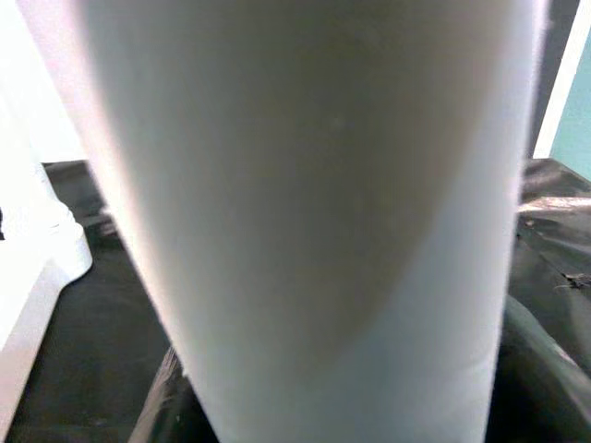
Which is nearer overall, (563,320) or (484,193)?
(484,193)

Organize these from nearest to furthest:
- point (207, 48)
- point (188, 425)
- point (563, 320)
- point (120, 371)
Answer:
point (207, 48)
point (188, 425)
point (120, 371)
point (563, 320)

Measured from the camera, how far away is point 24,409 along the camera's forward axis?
0.242m

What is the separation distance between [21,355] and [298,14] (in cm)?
32.6

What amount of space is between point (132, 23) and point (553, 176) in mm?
680

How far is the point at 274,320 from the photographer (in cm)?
5.3

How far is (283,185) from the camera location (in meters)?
0.046

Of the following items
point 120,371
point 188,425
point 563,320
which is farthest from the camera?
point 563,320

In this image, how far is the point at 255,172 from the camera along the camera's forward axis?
4.5 cm

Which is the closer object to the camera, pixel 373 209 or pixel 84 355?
pixel 373 209

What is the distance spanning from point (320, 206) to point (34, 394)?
29.6cm

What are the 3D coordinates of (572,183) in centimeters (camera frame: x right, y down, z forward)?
(43.3, -5.3, 58.2)

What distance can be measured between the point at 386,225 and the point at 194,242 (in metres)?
0.026

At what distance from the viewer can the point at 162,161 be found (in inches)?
1.87

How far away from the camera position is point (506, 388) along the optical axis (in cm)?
6.3

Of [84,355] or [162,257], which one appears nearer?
[162,257]

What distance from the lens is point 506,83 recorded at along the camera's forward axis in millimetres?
48

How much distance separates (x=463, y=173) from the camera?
5.0 centimetres

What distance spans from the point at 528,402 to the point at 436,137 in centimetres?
4.6

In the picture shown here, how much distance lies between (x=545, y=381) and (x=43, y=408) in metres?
0.290

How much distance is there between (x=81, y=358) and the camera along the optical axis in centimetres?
27.2

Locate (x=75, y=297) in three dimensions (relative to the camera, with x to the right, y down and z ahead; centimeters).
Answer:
(-19.2, 7.0, 32.3)

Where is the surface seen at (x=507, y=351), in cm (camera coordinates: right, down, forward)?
(3.6, 2.3, 6.4)
